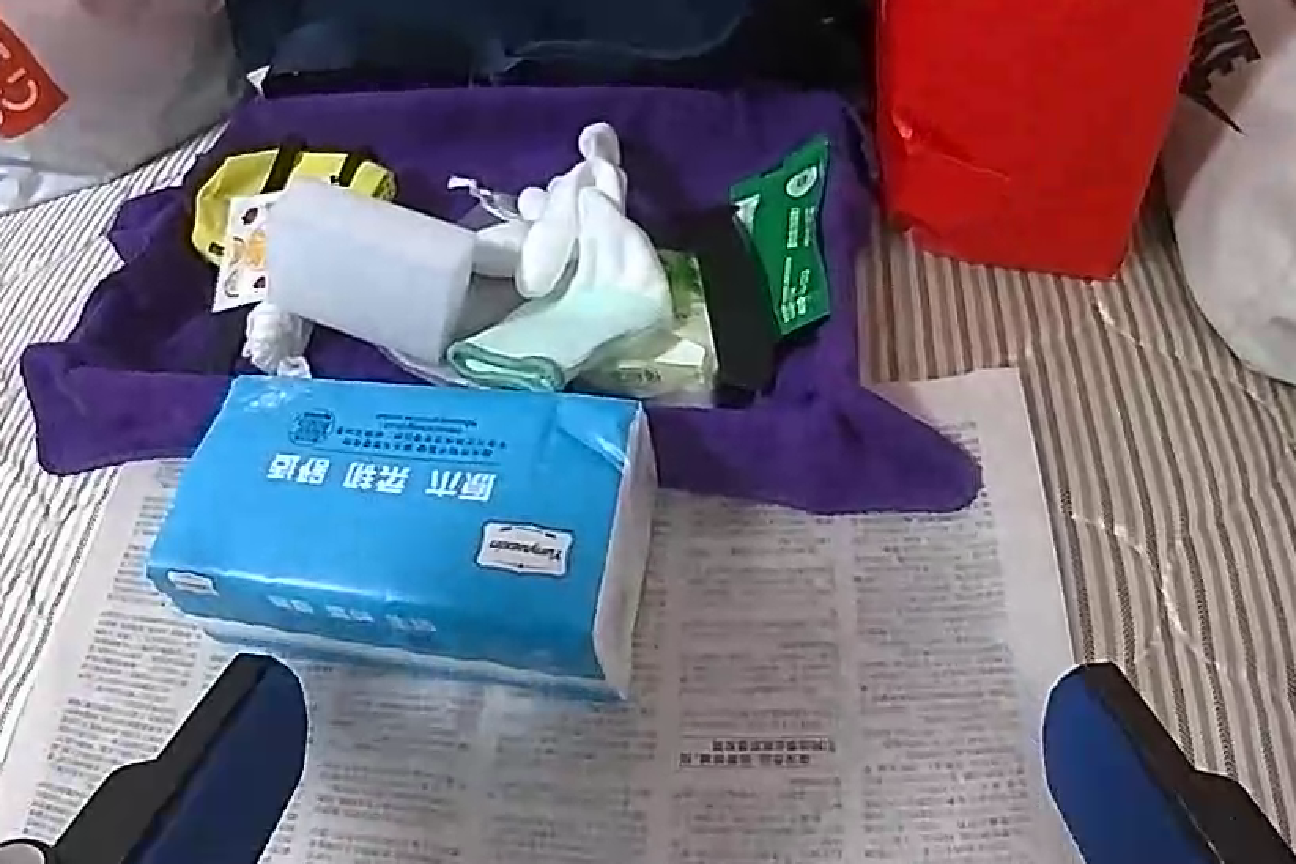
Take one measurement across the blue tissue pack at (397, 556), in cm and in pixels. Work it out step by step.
Actual size ≈ 9.1 cm
Opposite edges: (382, 662), (422, 386)
Size in pixels = √((422 − 382)² + (662 − 386)²) = 279 px
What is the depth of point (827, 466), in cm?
33.2
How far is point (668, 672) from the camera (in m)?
0.308
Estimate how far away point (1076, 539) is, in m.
0.328
